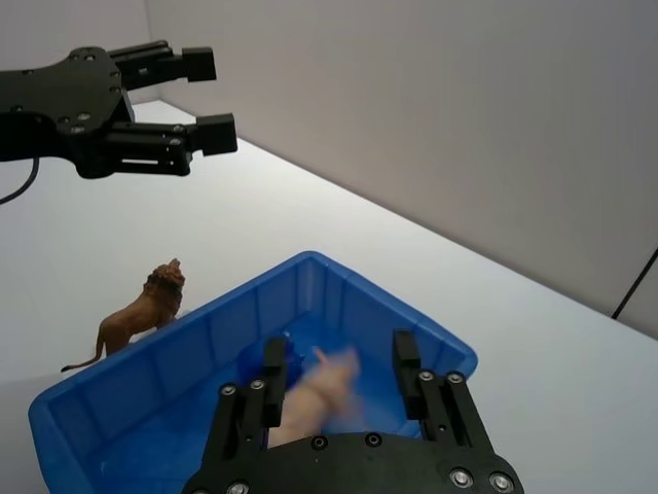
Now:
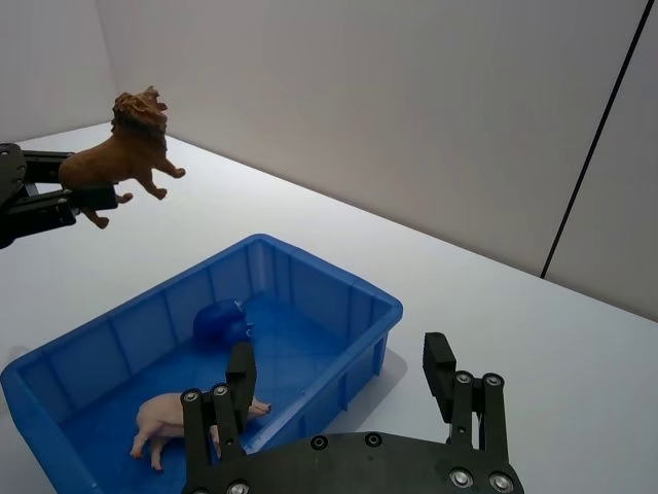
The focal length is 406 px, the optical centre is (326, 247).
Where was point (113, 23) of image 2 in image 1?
[159, 1]
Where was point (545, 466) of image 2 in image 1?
out of view
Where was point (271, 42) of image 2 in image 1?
[330, 32]
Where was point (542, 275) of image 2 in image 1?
[614, 316]
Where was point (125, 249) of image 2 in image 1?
[162, 249]
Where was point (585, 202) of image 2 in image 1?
out of view
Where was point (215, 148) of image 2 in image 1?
[257, 141]
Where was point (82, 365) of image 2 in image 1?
[116, 395]
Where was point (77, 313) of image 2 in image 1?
hidden
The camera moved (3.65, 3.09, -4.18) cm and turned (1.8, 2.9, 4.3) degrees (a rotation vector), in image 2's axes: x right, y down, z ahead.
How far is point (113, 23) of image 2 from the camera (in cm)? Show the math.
Same point in image 1: (159, 1)
Lens distortion: small
With the camera's turn undone = (159, 1) rotated by (-1.8, -2.9, -4.3) degrees = (120, 27)
Disparity in x = 120 - 113 = 7 px, too small to triangulate
Estimated depth ≈ 83.5 cm
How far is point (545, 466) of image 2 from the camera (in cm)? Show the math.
Same point in image 1: out of view, so can't triangulate
Estimated depth ≈ 29.4 cm
